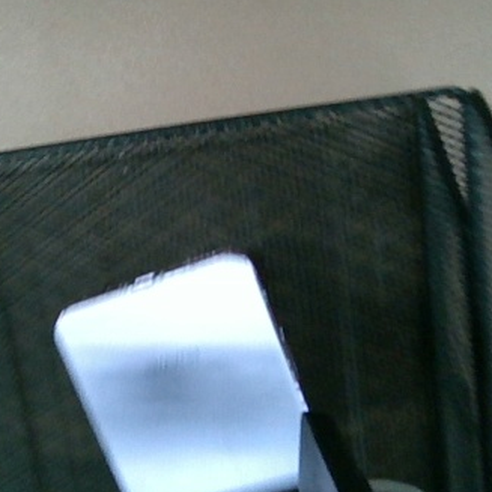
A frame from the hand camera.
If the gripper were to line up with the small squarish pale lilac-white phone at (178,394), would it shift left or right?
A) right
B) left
A)
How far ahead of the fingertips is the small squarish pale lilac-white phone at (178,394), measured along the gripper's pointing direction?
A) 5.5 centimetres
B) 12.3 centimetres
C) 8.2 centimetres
A)
